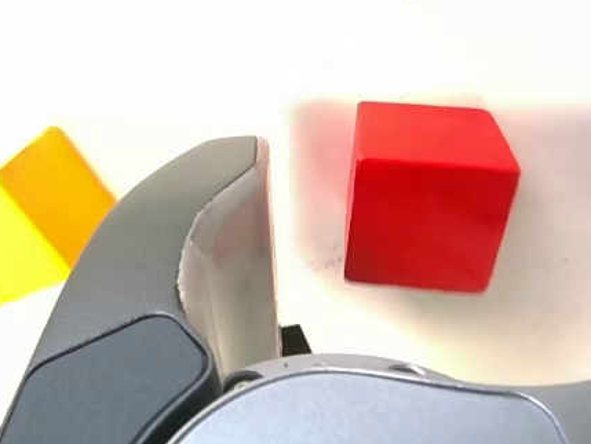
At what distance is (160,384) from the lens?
0.065 metres

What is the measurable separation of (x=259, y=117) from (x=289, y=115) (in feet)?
0.033

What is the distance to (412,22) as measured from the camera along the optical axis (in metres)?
0.155

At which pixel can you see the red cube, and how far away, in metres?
[429,197], 0.140 metres

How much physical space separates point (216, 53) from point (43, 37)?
0.059 metres

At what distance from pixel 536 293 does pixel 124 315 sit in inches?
6.71

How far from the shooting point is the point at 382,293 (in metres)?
0.210

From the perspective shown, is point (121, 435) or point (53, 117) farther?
point (53, 117)

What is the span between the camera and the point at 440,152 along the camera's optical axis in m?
0.140

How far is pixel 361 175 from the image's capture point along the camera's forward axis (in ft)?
0.453

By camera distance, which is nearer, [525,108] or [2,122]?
[525,108]

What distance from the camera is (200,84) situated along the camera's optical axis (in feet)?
0.563

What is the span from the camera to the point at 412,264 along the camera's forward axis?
0.496 feet

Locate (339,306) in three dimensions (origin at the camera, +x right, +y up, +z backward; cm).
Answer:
(1.7, -3.3, -21.6)

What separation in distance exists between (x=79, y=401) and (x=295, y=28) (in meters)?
0.126

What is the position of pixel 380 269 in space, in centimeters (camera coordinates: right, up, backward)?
(2.4, -1.3, -15.3)

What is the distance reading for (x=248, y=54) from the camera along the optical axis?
0.165m
